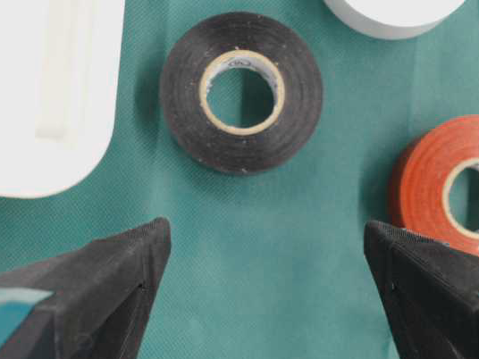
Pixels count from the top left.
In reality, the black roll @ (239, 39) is 6.9 centimetres wide.
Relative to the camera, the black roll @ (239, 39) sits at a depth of 24.4 centimetres.
